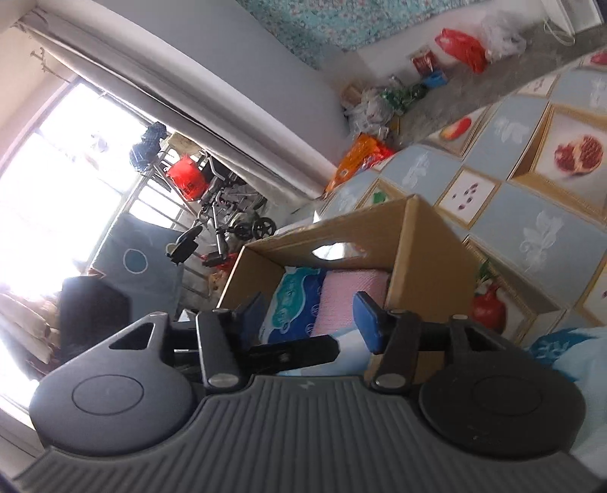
In this picture, how far from the camera is the surface at (x=130, y=209), in cm? Return JSON. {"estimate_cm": 215}
What's the distance to the surface at (x=388, y=16) from the camera position, in cm? Return JSON. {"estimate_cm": 115}
Between the surface at (x=405, y=124) and the surface at (x=130, y=209), how far is it, in cm? Return JSON. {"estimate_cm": 224}
What is the depth value of the surface at (x=139, y=176), in cm? Return JSON. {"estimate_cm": 221}
depth of the surface at (x=405, y=124)
Answer in cm. Return JSON. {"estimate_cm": 138}
